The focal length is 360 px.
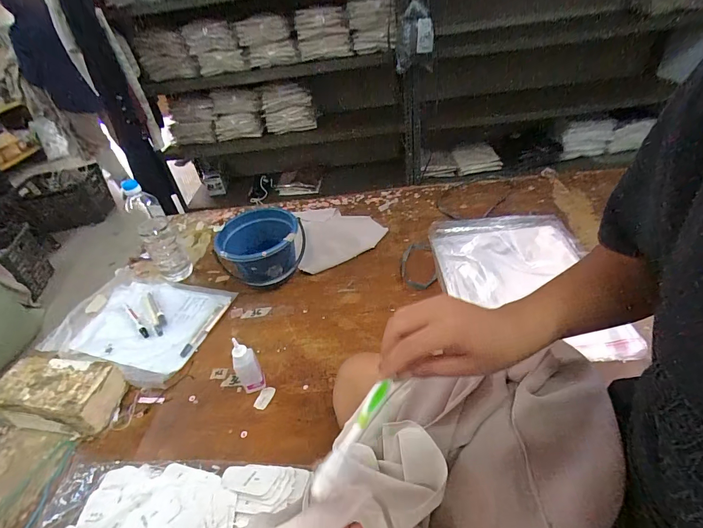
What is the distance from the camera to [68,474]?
57.8 centimetres

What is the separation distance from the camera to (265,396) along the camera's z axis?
658 mm

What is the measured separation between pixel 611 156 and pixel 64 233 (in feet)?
10.914

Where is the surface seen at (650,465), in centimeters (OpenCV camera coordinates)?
(28.8, 19.3, 35.0)

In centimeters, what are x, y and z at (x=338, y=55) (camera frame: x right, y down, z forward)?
(-6.4, -102.8, 179.6)

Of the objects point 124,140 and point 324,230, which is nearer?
point 324,230

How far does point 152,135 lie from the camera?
187.0 cm

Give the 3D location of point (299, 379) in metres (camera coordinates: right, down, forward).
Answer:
(-0.097, 0.216, 0.681)

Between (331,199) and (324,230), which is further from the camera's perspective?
(331,199)

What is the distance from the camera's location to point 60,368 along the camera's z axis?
648 mm

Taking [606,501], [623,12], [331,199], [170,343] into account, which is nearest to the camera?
[606,501]

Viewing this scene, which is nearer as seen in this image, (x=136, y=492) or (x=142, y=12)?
(x=136, y=492)

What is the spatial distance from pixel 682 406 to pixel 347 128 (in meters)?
1.955

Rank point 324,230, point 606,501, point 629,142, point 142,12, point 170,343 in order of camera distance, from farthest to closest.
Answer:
point 629,142 → point 142,12 → point 324,230 → point 170,343 → point 606,501

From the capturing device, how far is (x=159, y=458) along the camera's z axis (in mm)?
582

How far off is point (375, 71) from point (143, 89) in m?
1.235

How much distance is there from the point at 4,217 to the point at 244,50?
64.37 inches

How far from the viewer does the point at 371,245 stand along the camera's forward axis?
0.961 m

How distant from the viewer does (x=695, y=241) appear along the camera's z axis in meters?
0.329

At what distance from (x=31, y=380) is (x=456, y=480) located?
0.711 metres

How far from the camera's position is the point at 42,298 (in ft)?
6.117

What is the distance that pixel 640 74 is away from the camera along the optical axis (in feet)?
6.726

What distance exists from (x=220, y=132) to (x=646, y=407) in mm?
2046
